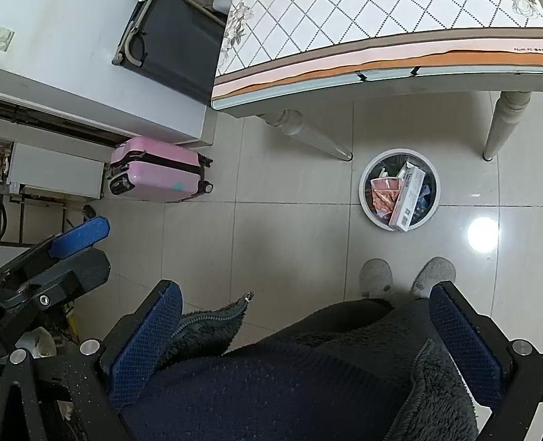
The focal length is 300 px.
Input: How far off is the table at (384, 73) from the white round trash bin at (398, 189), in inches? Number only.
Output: 19.4
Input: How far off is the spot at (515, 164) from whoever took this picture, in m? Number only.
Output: 0.804
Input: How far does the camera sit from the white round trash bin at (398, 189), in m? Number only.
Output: 0.836
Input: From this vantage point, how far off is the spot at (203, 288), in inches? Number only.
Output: 61.6
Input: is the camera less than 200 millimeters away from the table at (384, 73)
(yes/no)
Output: no
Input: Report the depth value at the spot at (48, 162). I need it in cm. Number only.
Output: 191.0
